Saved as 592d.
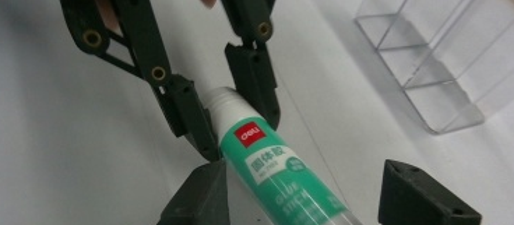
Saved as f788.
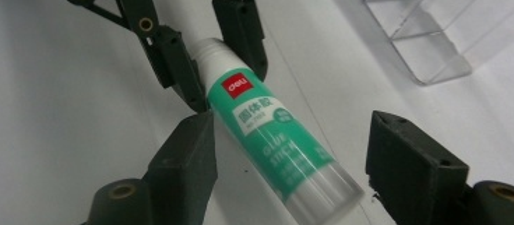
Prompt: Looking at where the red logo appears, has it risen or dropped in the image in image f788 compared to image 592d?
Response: Risen

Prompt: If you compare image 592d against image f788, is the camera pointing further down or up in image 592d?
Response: Up

